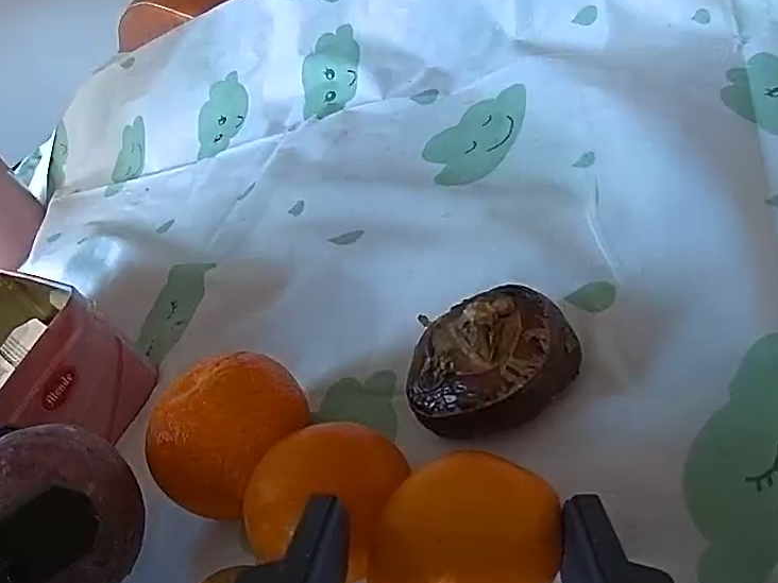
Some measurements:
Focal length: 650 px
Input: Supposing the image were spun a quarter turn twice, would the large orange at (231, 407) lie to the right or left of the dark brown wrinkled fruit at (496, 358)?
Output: right
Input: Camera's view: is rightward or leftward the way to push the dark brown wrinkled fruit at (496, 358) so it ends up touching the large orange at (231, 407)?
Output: leftward
